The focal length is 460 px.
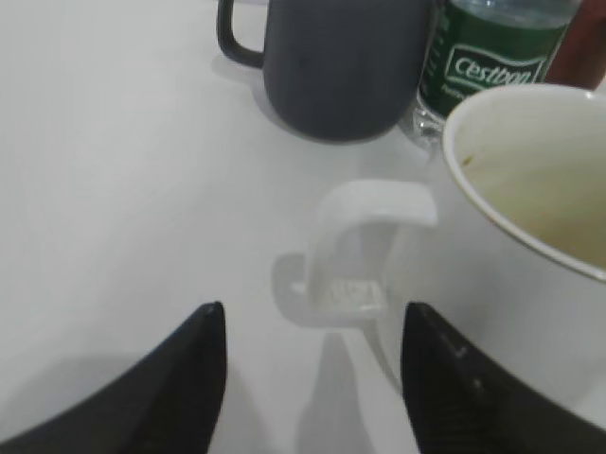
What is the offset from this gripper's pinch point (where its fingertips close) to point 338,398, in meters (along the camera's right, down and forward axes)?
(0.009, 0.029, 0.041)

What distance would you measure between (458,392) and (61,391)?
0.441ft

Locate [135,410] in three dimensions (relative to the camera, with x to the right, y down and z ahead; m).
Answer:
(-0.025, 0.030, 0.071)

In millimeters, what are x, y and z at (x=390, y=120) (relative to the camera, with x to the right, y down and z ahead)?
(49, -51, 261)

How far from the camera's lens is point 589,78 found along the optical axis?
0.894ft

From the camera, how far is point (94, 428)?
0.066 meters

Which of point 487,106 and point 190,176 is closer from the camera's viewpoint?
point 487,106

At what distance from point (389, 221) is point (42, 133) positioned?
21.1 centimetres

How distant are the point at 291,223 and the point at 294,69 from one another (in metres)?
0.080

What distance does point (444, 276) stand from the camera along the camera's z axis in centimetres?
12.6

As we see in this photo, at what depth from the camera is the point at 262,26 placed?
36.1 centimetres

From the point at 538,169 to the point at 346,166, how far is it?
100mm

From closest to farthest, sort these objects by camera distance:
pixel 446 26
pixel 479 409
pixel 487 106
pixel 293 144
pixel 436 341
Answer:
pixel 479 409 < pixel 436 341 < pixel 487 106 < pixel 446 26 < pixel 293 144

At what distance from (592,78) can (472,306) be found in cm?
22.0

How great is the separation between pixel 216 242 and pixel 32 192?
9.3cm

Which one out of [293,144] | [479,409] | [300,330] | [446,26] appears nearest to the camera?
[479,409]

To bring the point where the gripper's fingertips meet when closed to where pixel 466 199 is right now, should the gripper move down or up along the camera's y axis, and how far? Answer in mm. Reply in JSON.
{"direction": "up", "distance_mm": 38}

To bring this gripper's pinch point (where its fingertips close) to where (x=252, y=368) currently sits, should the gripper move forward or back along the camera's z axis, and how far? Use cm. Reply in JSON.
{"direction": "forward", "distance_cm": 4.6}

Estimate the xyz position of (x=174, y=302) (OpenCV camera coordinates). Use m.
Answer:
(-0.050, 0.036, 0.184)

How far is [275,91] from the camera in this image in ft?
0.840

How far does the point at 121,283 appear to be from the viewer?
0.618ft

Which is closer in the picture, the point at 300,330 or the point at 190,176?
the point at 300,330

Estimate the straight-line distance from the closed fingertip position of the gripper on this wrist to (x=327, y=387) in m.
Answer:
0.051

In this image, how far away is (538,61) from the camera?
215 mm

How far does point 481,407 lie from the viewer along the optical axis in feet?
0.241

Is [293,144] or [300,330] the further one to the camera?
[293,144]

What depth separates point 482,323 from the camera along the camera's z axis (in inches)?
4.74
